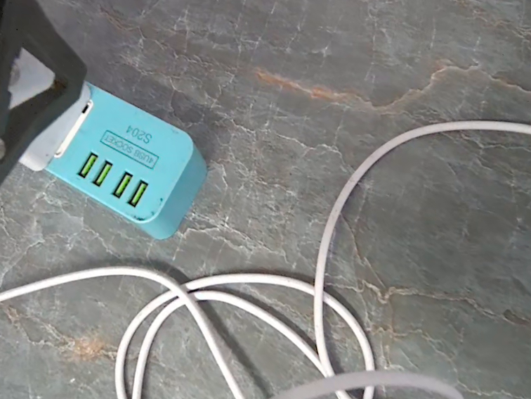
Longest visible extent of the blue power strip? Roughly 0.067 metres.
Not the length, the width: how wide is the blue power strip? Roughly 0.047 metres.
